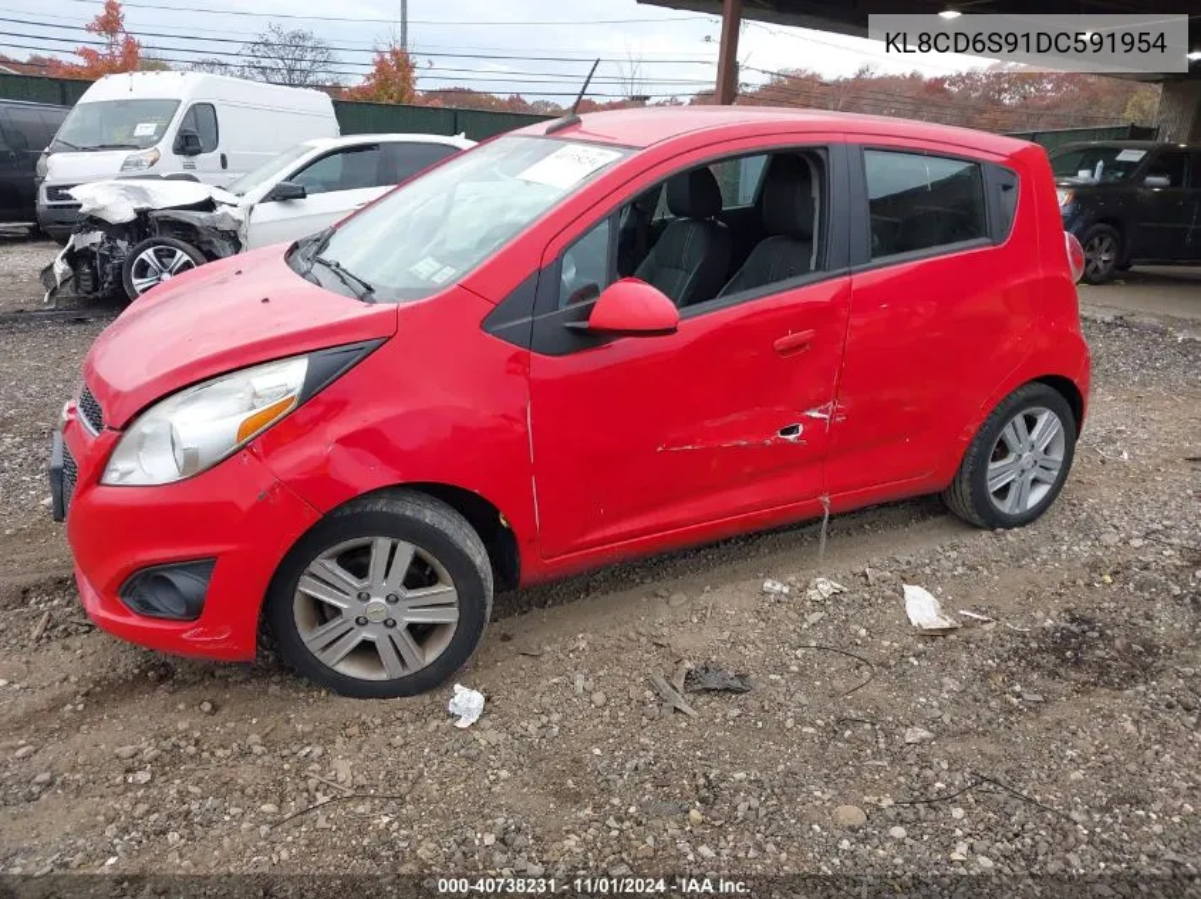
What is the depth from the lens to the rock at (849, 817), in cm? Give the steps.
Edges: (832, 817), (867, 817)
True size parallel to the image plane: about 9.2 cm
Size in pixels = 867 - 832 = 35 px
Focal length: about 920 px
Depth = focal length * true size / size in pixels = 920 * 9.2 / 35 = 241.8 cm
